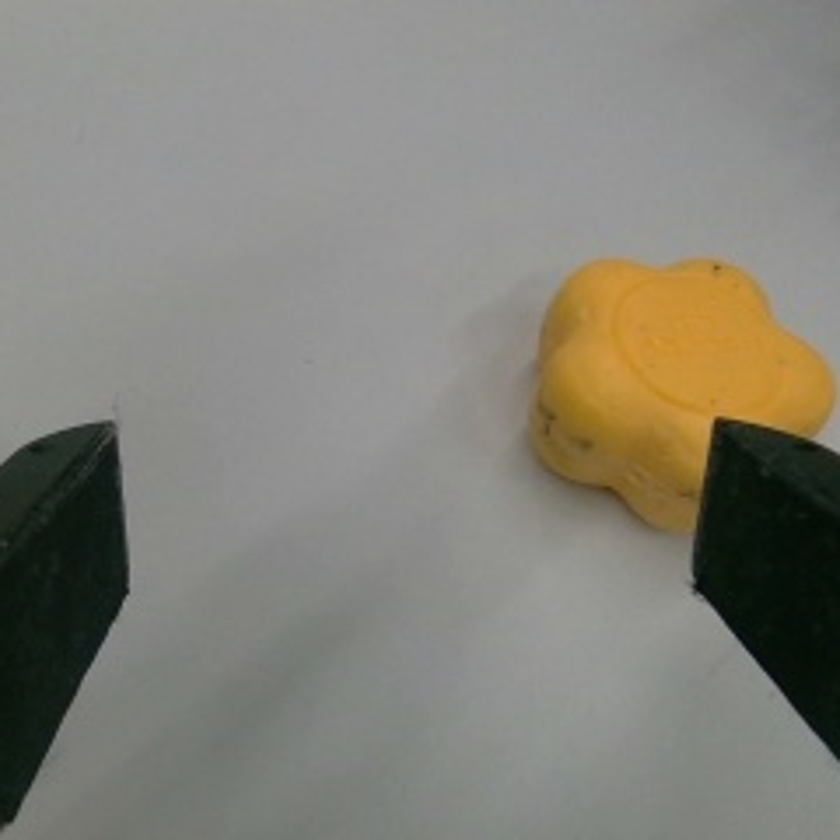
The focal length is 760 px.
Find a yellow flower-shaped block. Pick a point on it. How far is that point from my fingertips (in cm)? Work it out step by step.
Where the fingertips would meet: pixel (397, 470), depth ≈ 11.4 cm
Yellow flower-shaped block: pixel (670, 355), depth ≈ 16.0 cm
Ahead = object depth − fingertip depth = 16.0 − 11.4 = 4.6 cm
Right of the fingertips ≈ 6.2 cm
Down from the fingertips ≈ -2.1 cm
Total distance = √(ahead² + right² + down²) = √(4.6² + 6.2² + (-2.1)²) = 8.0 cm
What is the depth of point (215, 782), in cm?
14.4
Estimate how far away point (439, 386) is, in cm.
19.5
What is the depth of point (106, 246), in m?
0.215
